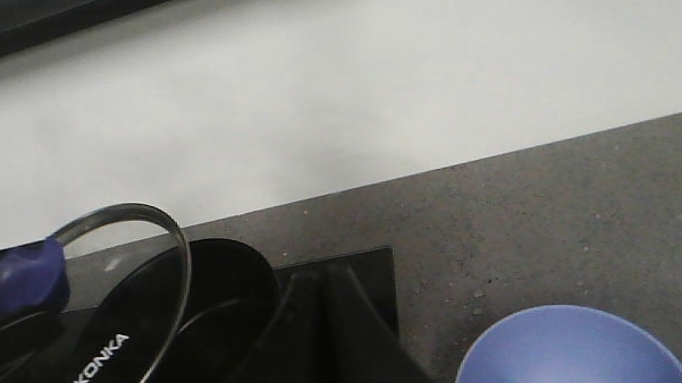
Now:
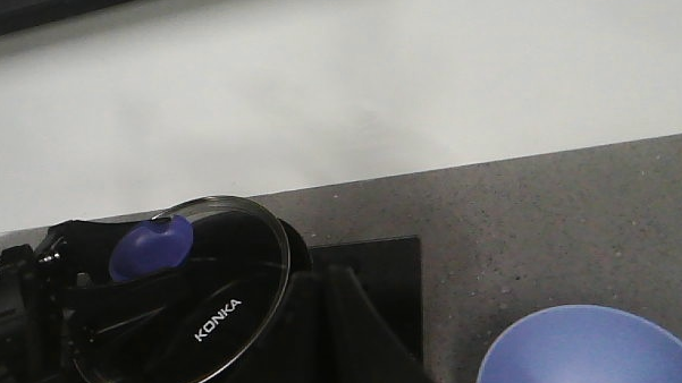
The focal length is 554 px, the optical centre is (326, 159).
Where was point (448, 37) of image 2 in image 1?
[402, 45]
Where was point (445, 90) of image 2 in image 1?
[404, 97]
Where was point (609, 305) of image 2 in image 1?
[581, 301]
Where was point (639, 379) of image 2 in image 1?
[614, 375]
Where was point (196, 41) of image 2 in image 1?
[147, 67]
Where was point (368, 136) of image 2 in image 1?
[331, 149]
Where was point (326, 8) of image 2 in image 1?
[276, 25]
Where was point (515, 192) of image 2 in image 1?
[482, 193]
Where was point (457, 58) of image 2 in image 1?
[413, 65]
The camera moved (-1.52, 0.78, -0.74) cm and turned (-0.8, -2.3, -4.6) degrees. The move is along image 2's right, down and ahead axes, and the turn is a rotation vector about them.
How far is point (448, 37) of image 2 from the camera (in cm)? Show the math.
Same point in image 1: (402, 45)
Lens distortion: small
Corrected for the turn = (402, 45) rotated by (0.8, 2.3, 4.6) degrees = (434, 44)
Disparity in x = 434 − 448 = -14 px
Pixels from centre = 434 − 326 = 108 px
Depth = (focal length × move right − pixels from centre × move ahead) ÷ disparity = (554 × (-1.52) − 108 × (-0.74)) ÷ (-14) = (-842.08 − (-79.92)) ÷ (-14) = -762.16 ÷ (-14) = 54.4 cm
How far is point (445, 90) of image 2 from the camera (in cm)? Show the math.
Same point in image 1: (404, 97)
Lens distortion: small
Corrected for the turn = (404, 97) rotated by (0.8, 2.3, 4.6) degrees = (432, 96)
Disparity in x = 432 − 445 = -13 px
Pixels from centre = 432 − 326 = 106 px
Depth = (focal length × move right − pixels from centre × move ahead) ÷ disparity = (554 × (-1.52) − 106 × (-0.74)) ÷ (-13) = (-842.08 − (-78.44)) ÷ (-13) = -763.64 ÷ (-13) = 58.7 cm
